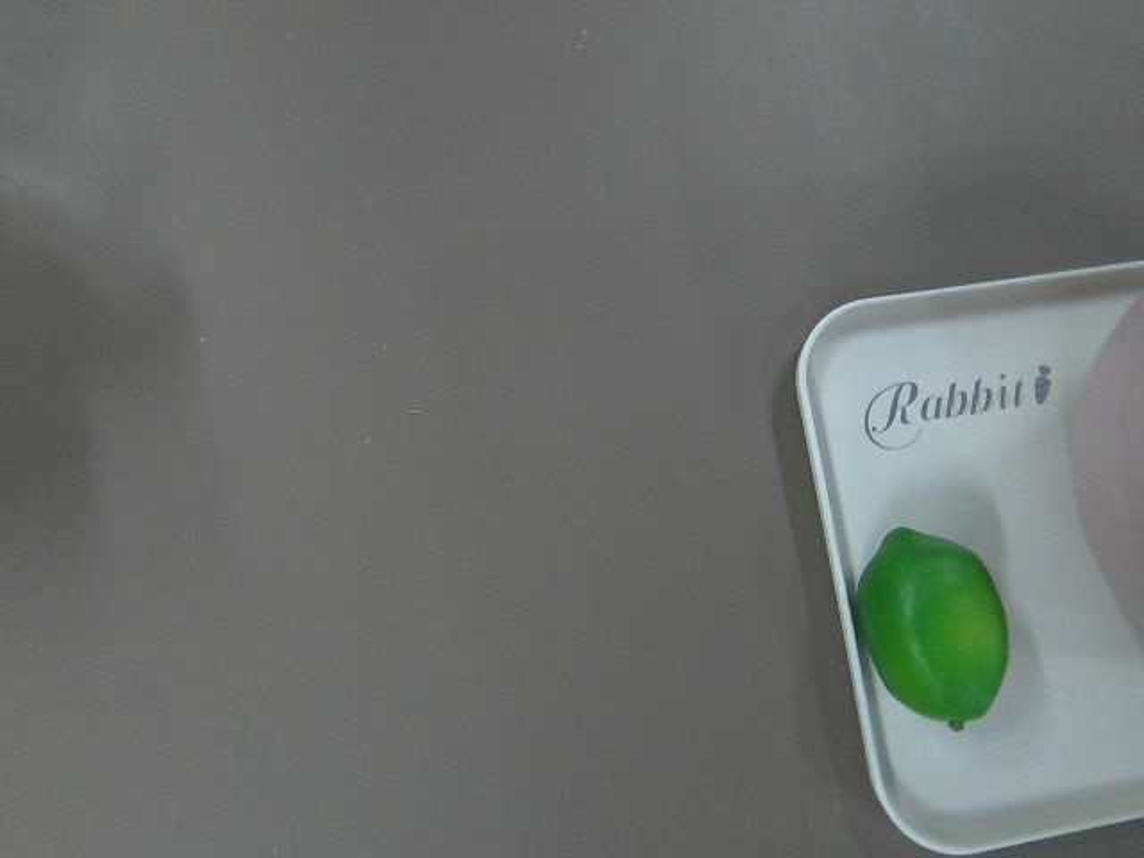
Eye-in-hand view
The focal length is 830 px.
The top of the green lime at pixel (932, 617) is 4.9 cm above the table.
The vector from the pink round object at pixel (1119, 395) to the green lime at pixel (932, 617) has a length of 10.4 cm.
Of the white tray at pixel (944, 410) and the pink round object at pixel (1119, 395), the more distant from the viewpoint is the white tray.
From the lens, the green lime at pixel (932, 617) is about 30.2 cm away.
